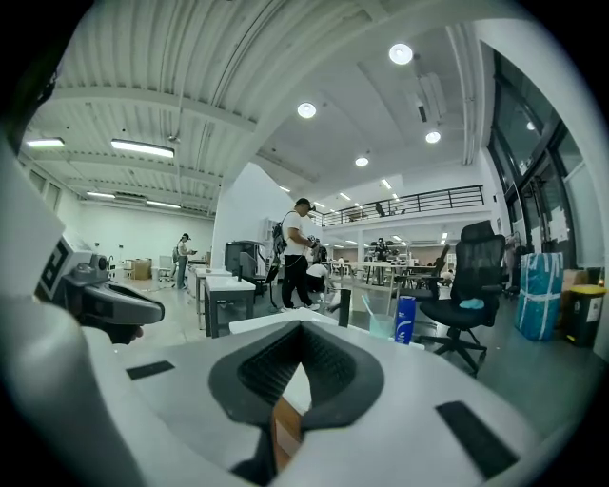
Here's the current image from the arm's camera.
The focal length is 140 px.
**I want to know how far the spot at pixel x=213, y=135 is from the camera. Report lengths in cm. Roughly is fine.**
157cm

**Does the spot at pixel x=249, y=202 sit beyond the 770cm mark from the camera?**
no

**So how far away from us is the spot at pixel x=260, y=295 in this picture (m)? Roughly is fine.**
2.56m

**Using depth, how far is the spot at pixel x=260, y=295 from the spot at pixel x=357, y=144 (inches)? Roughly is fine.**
226in

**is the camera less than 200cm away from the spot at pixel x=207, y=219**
no

